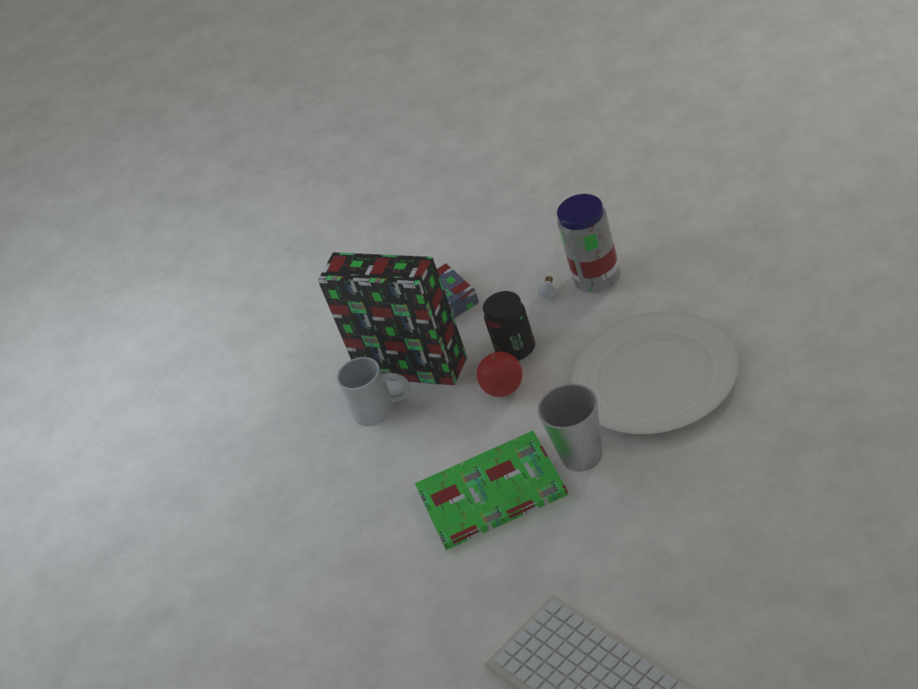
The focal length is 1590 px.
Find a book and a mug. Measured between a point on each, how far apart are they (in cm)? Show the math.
Book: pixel (490, 489), depth ~ 218.1 cm
Mug: pixel (369, 390), depth ~ 230.0 cm
Difference across the image ~ 21.9 cm
Depth difference = 230.0 - 218.1 = 11.9 cm
Distance = sqrt(difference across the image**2 + depth difference**2) = sqrt(21.9**2 + 11.9**2) = 24.9 cm
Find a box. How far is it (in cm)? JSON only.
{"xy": [395, 315], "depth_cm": 228.8}
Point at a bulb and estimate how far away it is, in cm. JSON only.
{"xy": [546, 288], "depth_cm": 242.8}
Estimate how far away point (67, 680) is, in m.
2.144
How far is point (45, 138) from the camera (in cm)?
315.4
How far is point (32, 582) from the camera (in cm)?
229.3
